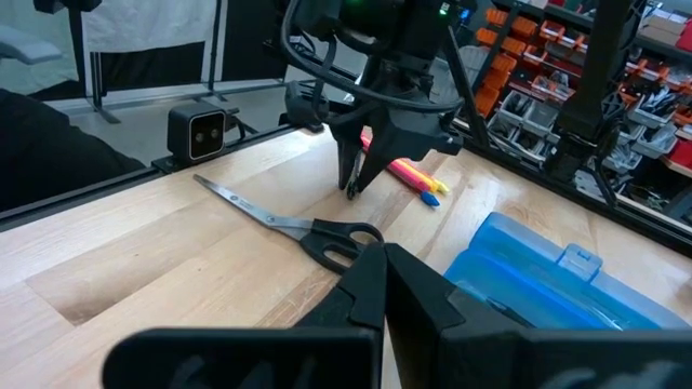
Camera-to-pixel (x=450, y=48) range in millimeters? Return JSON. Answer: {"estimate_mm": 569}
How far is pixel (x=633, y=84) from where the picture was taken in millimeters? Return JSON. Answer: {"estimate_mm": 1541}
distance from camera to pixel (x=674, y=139) in millimeters? Return JSON. Answer: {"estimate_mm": 1538}
What's the range from the camera to pixel (x=358, y=186) in millimeters? Return JSON. Answer: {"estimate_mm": 371}
Pixel (x=443, y=174) and pixel (x=231, y=45): which one is nearer to the camera? Return JSON. Answer: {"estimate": "pixel (x=443, y=174)"}
Distance of pixel (x=664, y=300) from the lens in millimeters? Return JSON. Answer: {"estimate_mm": 395}
Estimate the true distance between pixel (x=674, y=139) and pixel (x=231, y=45). Give it in millimeters. Return JSON. Answer: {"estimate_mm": 2407}
Find the distance between pixel (x=633, y=84) and pixel (x=664, y=300). Give it in millimeters. Return JSON. Answer: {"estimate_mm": 1582}
